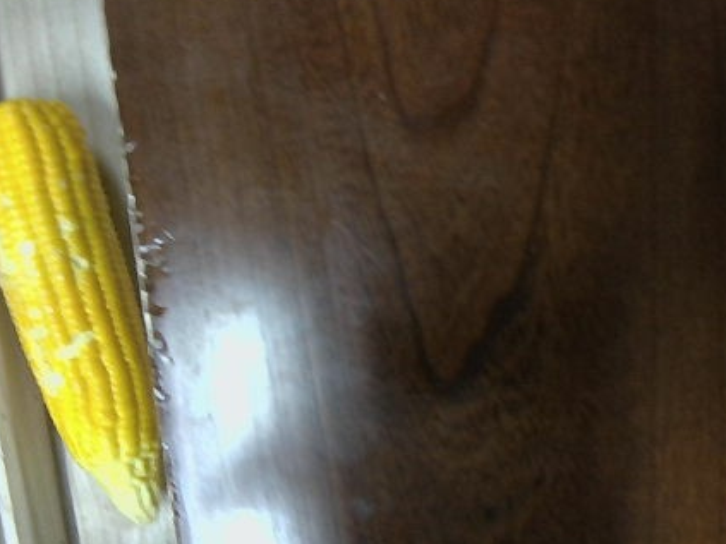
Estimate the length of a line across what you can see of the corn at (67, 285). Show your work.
Actual size: about 17.6 cm
Opposite edges: (6, 102), (146, 521)
Apparent size = sqrt((146 - 6)^2 + (521 - 102)^2) = 442 px
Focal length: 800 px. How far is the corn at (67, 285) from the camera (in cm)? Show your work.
Depth = focal length * actual size / apparent size = 800 * 17.6 / 442 = 31.9 cm
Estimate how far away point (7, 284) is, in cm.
30.9
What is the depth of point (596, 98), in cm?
25.6
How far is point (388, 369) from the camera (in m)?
0.27
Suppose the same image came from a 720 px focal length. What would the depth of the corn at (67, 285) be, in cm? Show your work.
Depth = focal length * actual size / apparent size = 720 * 17.6 / 442 = 28.7 cm
